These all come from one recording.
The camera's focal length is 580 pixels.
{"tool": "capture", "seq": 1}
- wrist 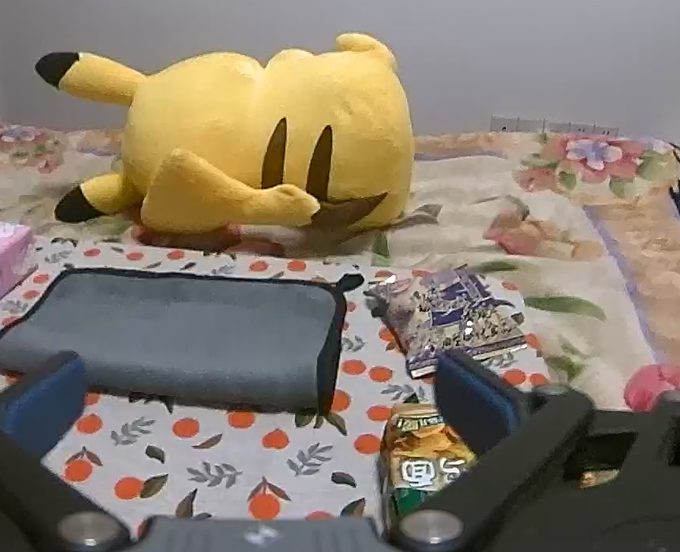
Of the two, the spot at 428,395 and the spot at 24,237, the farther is the spot at 24,237.
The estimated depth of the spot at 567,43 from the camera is 156.3 cm.
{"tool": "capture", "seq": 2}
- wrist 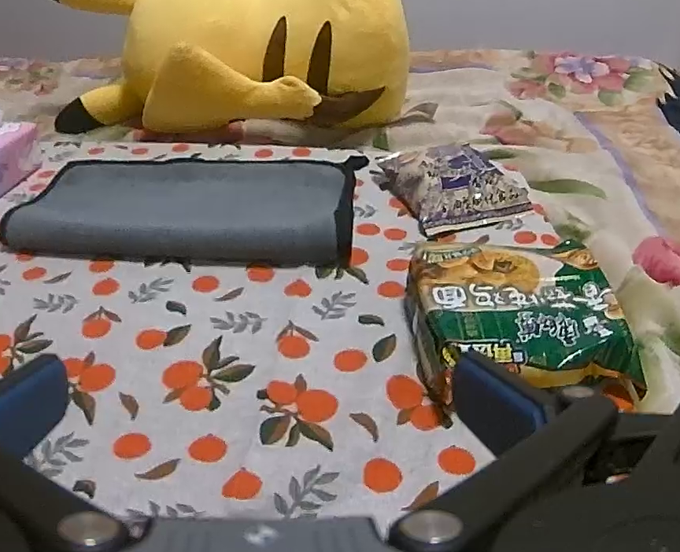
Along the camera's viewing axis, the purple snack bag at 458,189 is 51.7 cm out.
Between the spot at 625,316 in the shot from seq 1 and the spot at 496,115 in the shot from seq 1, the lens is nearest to the spot at 625,316 in the shot from seq 1.
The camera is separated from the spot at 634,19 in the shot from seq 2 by 156.8 cm.
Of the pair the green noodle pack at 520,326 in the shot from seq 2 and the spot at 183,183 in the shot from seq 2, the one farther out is the spot at 183,183 in the shot from seq 2.
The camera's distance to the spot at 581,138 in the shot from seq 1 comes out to 99.5 cm.
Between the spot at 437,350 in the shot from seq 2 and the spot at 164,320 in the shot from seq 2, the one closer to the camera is the spot at 437,350 in the shot from seq 2.
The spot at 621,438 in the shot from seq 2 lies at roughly 8.7 cm from the camera.
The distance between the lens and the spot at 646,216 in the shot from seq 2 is 57.0 cm.
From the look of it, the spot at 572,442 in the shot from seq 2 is 7.9 cm from the camera.
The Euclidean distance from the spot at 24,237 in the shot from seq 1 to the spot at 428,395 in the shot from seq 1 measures 45.5 cm.
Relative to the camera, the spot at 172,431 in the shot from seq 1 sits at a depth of 42.0 cm.
